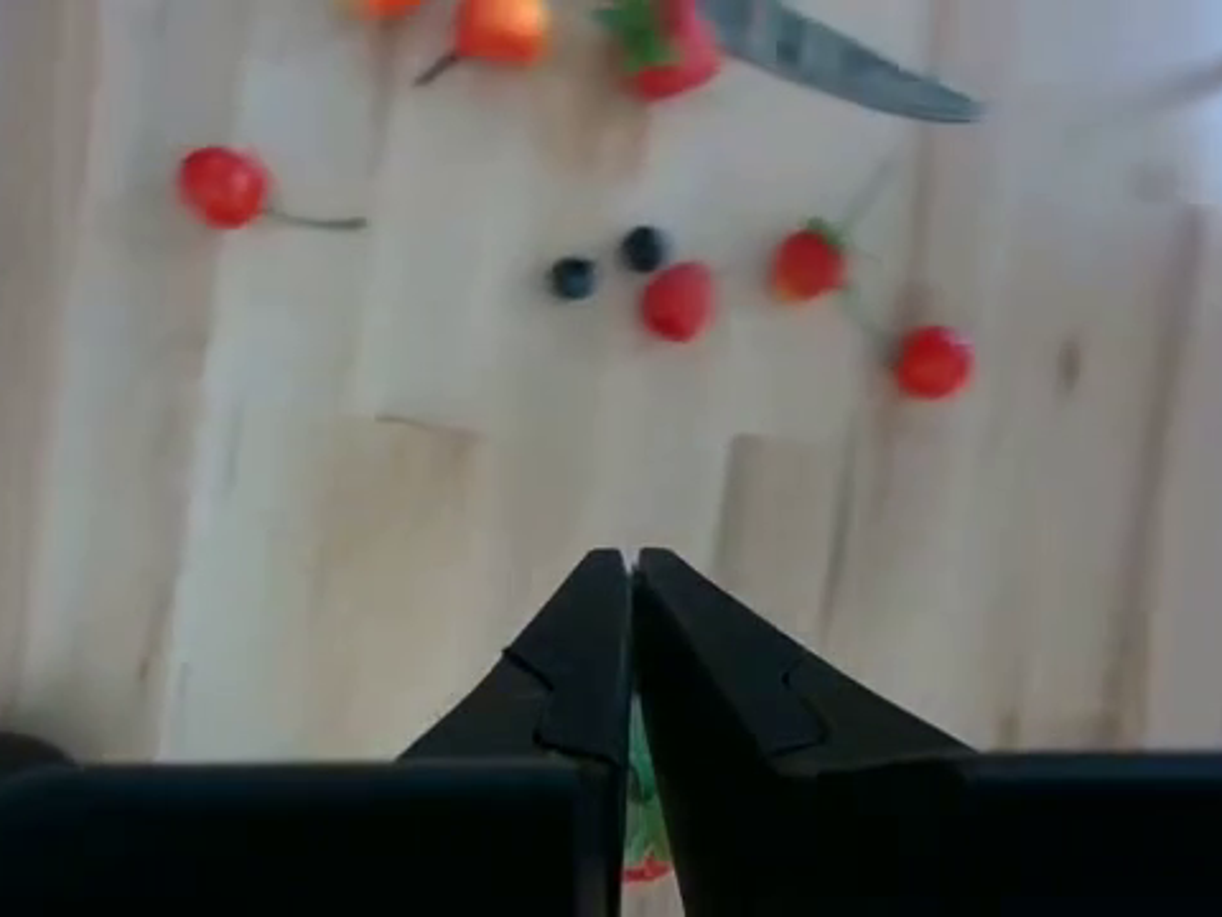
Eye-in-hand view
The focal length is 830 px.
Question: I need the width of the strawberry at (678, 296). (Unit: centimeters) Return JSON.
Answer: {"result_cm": 2.3}

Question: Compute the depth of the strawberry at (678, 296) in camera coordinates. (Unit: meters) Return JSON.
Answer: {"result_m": 0.269}

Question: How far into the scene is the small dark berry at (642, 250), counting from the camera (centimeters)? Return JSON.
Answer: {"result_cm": 27.3}

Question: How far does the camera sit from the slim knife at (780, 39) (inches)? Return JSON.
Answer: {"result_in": 11.1}

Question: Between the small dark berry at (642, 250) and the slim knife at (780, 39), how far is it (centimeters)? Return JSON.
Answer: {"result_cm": 9.0}

